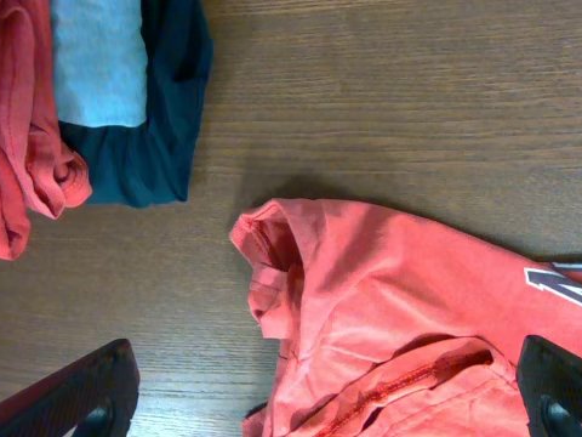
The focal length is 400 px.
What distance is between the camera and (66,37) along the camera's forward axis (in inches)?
8.19

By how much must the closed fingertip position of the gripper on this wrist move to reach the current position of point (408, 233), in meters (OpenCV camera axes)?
(0.064, -0.025, 0.144)

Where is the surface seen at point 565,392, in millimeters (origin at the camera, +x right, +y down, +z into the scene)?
(54, 34, 72)

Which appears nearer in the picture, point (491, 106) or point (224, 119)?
point (491, 106)

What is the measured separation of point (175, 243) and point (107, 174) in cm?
6.4

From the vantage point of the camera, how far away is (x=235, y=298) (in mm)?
283

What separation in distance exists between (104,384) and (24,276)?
0.291 meters

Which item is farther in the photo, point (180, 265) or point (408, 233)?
point (180, 265)

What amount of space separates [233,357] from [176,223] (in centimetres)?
10.4

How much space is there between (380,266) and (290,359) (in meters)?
0.089

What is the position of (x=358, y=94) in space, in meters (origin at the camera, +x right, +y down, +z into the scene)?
(0.044, -0.080, 0.251)

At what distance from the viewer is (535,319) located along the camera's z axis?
0.761 ft

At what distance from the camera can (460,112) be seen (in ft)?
0.775

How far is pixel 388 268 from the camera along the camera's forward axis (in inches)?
9.44

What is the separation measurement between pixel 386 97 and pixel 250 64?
0.306 ft

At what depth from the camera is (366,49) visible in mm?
247

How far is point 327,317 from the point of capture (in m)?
0.245

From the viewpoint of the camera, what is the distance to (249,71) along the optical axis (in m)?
0.267

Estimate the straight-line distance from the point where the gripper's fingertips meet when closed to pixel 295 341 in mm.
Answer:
170

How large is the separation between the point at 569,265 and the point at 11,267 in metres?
0.402

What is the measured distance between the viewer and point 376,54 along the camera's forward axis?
0.246 metres

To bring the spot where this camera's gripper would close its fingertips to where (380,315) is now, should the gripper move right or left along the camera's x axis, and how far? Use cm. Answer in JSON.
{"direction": "right", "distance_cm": 4.7}

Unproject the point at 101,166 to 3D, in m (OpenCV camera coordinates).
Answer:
(-0.119, -0.033, 0.261)

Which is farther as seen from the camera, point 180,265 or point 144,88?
point 180,265

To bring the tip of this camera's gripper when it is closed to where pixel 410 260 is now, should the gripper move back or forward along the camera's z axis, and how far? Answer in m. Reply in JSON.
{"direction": "forward", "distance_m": 0.146}
